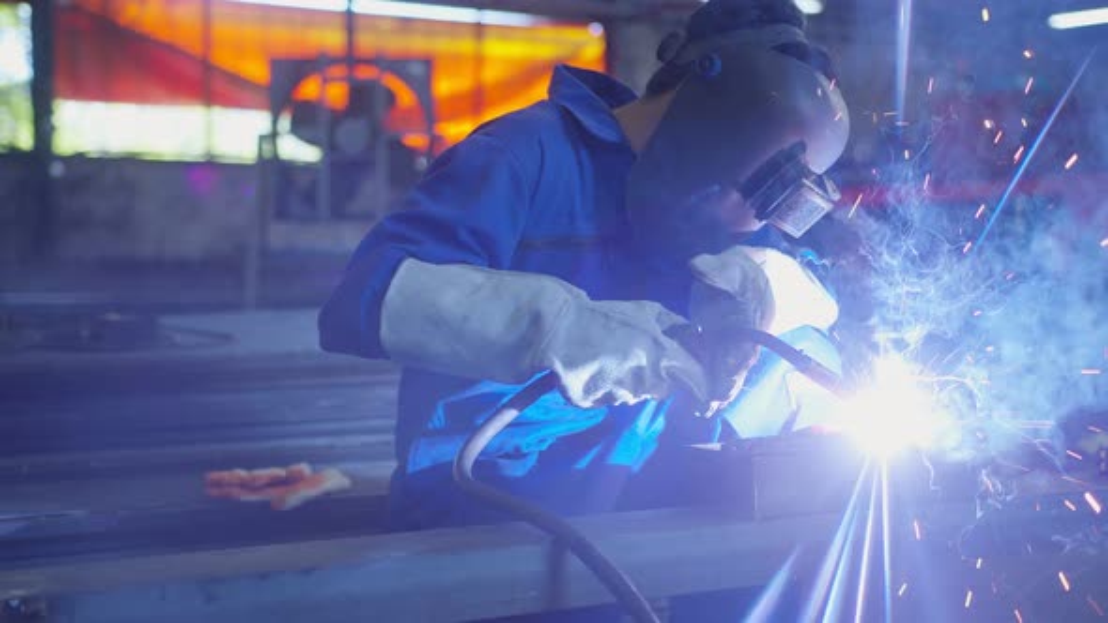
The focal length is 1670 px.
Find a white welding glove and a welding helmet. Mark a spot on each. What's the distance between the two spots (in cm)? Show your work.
White welding glove: at (532, 334), depth ≈ 164.3 cm
Welding helmet: at (738, 143), depth ≈ 172.5 cm
Gap across the image ≈ 29.0 cm
Depth gap = 172.5 − 164.3 = 8.2 cm
Total distance = √(gap across the image² + depth gap²) = √(29.0² + 8.2²) = 30.1 cm
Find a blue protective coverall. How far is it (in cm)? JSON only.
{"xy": [538, 231], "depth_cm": 189.1}
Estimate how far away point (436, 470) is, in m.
1.818
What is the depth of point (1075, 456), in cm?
185.2
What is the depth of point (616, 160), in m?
1.908
